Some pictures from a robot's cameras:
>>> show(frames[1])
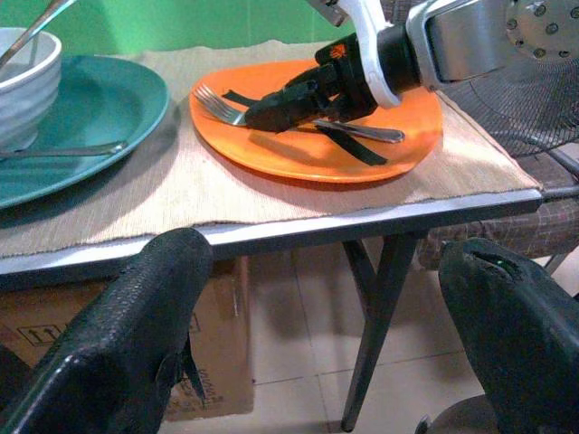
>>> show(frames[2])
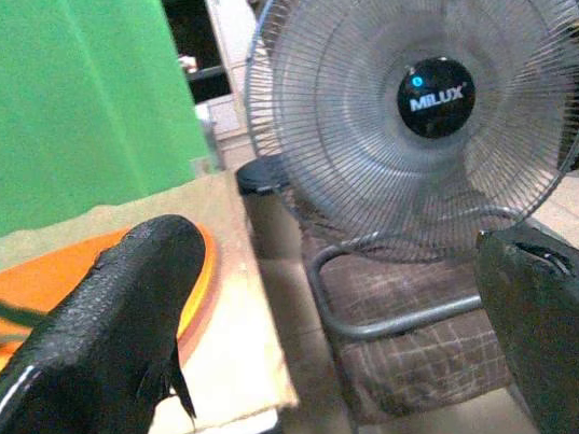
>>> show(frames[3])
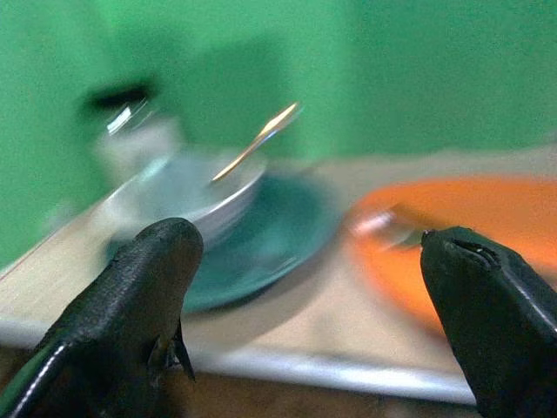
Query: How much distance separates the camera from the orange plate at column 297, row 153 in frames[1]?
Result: 0.276 m
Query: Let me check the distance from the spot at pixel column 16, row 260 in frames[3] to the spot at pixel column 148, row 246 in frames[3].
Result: 0.447 m
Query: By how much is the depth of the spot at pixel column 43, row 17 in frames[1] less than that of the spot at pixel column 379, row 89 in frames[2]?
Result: 0.221 m
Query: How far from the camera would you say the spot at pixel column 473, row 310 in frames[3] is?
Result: 0.075 m
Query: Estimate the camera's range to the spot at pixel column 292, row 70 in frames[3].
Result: 0.438 m
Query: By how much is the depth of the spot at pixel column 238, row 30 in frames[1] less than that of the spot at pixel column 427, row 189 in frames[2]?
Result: 0.109 m
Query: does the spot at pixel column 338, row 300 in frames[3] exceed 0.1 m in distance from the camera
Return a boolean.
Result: true
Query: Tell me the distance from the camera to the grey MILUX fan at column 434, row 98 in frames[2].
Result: 0.480 m
